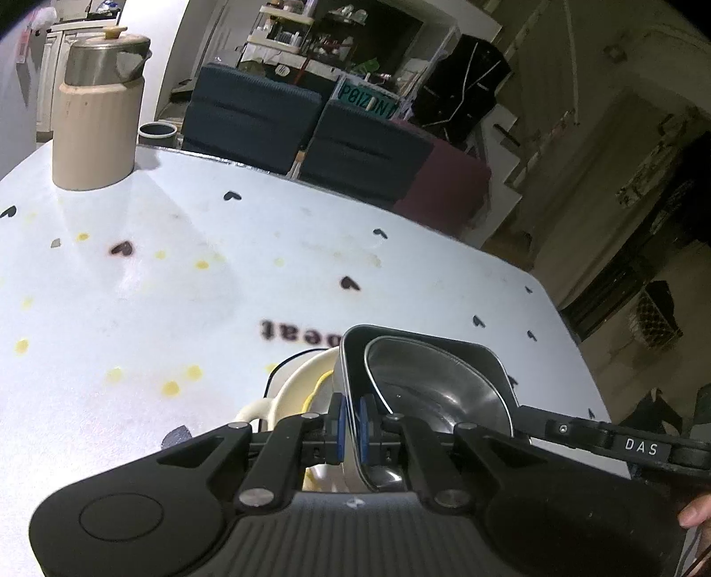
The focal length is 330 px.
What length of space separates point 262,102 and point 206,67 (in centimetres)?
20.0

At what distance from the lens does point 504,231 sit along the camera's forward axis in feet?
8.374

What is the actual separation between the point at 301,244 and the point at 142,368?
26.4cm

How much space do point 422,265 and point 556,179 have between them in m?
2.308

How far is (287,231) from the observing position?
43.4 centimetres

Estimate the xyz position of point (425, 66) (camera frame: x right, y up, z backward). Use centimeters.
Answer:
(37.8, 141.2, -137.1)

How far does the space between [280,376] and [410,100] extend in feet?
5.857

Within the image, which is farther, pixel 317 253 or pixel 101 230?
pixel 317 253

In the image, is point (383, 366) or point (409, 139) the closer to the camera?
point (383, 366)

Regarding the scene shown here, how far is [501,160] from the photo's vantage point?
5.943ft

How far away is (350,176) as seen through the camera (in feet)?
2.972

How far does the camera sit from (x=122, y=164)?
333mm

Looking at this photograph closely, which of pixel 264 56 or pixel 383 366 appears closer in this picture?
pixel 383 366

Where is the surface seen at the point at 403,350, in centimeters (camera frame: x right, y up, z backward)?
(2.7, -1.3, -18.4)

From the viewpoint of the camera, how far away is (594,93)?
4.559 ft

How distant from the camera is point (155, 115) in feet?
4.482

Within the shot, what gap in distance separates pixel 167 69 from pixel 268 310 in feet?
6.146

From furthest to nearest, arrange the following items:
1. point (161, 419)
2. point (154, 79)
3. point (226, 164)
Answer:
point (154, 79) → point (226, 164) → point (161, 419)

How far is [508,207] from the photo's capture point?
7.012 feet

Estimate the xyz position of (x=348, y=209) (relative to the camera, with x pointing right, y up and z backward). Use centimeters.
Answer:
(-1.1, 20.2, -54.9)

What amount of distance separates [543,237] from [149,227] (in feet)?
9.845

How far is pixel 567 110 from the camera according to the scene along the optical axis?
1500 millimetres

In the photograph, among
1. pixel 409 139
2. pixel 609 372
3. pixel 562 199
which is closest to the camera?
pixel 409 139
